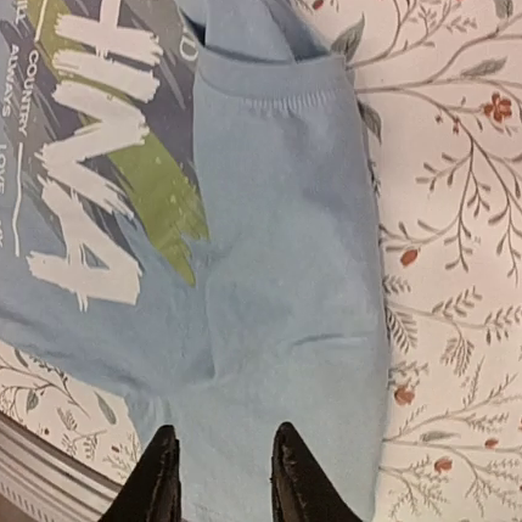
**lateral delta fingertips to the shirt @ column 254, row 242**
Roughly 1.8 centimetres to the right for the shirt @ column 254, row 242.

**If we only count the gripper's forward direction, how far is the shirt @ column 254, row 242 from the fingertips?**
About 13.6 centimetres.

